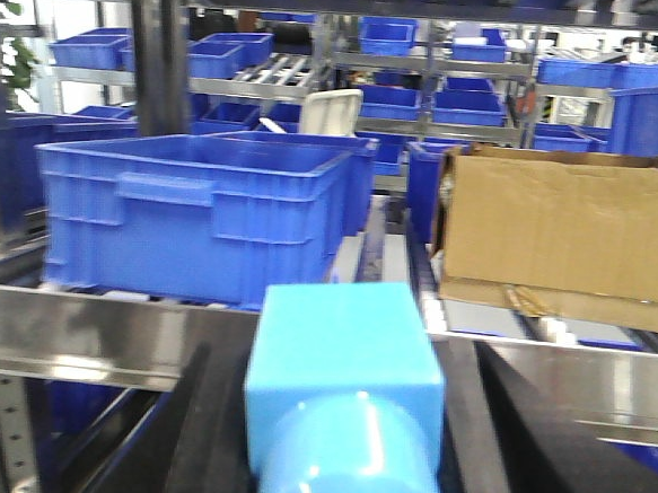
The spot at x=613, y=214 and the light-blue block at x=345, y=340 differ in depth, and the closer of them is the light-blue block at x=345, y=340.
The estimated depth of the spot at x=87, y=417 from the camera is 128.6 centimetres.
Along the camera's viewing axis, the spot at x=652, y=474 is 7.3 centimetres out.
Depth-wise, of the steel rail at x=91, y=328 and the spot at x=409, y=306, the nearer is the spot at x=409, y=306.
